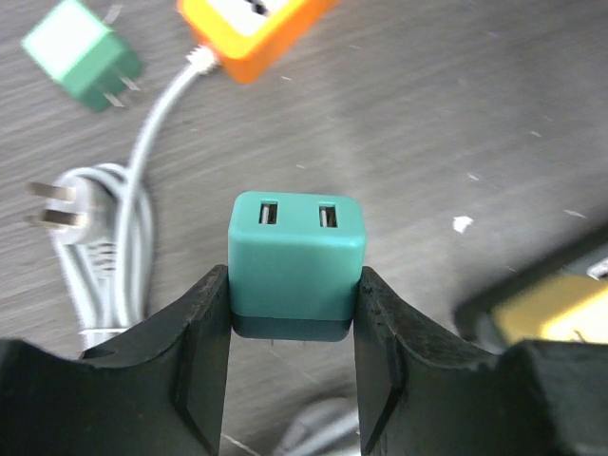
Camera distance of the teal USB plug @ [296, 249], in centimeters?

around 11.6 centimeters

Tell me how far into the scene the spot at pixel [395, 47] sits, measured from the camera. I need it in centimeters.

around 24.2 centimeters

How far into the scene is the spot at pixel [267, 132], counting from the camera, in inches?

around 9.4 inches

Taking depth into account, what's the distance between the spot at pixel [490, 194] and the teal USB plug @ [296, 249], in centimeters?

around 16.4 centimeters

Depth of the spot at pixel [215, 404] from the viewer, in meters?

around 0.112 meters

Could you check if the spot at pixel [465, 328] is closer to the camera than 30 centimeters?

yes

